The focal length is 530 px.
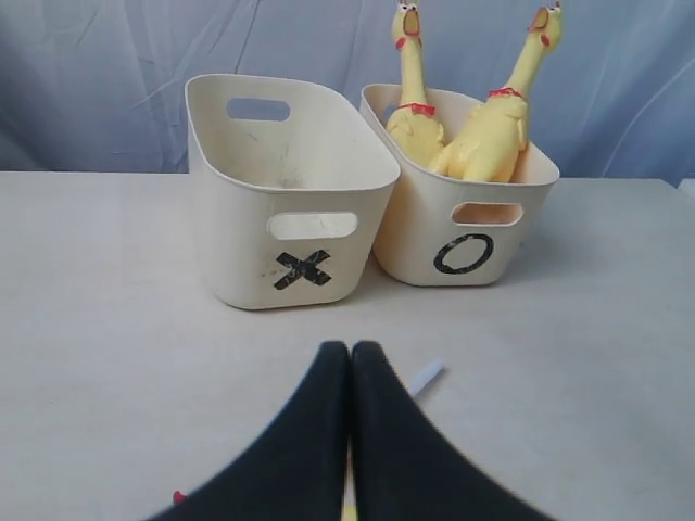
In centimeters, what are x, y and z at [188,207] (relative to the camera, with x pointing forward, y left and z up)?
(63.1, 18.6, 3.3)

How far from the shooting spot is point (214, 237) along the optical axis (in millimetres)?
475

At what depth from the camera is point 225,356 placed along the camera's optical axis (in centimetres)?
46.4

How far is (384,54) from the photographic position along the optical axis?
0.81 m

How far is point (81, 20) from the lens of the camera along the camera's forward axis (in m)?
0.69

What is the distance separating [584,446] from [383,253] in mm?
262

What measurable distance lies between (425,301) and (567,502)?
22.7cm

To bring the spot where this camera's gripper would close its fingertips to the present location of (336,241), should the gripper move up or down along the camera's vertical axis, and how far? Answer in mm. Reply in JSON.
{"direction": "up", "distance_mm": 27}

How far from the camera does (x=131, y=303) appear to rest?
49.3 cm

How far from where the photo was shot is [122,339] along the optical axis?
0.46m

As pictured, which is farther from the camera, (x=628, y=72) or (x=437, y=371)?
(x=628, y=72)

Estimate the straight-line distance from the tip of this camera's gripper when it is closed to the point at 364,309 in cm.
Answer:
43.1

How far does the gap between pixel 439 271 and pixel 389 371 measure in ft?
1.60

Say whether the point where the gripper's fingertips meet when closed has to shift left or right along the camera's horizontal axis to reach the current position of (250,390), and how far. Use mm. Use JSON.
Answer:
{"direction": "left", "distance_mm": 81}

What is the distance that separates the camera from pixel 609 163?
1.15 meters

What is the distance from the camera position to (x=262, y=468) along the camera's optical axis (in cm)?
6.9

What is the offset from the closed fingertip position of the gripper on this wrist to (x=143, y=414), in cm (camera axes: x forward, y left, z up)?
(28.6, 15.4, -10.2)

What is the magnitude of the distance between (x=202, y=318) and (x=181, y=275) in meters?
0.06

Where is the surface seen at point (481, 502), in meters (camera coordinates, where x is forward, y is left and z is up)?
(0.062, -0.016, -0.031)

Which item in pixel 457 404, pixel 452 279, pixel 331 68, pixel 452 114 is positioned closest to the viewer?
pixel 457 404

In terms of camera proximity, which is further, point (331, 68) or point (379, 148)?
point (331, 68)

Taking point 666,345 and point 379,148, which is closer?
point 379,148

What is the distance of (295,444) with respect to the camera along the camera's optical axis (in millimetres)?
76

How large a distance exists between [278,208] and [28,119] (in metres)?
0.57

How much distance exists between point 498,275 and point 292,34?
432 mm

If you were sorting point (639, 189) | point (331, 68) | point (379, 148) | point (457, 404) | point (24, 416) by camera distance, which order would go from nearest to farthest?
point (24, 416), point (457, 404), point (379, 148), point (331, 68), point (639, 189)

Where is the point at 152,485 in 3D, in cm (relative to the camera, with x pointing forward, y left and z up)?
(36.5, 13.1, -16.9)
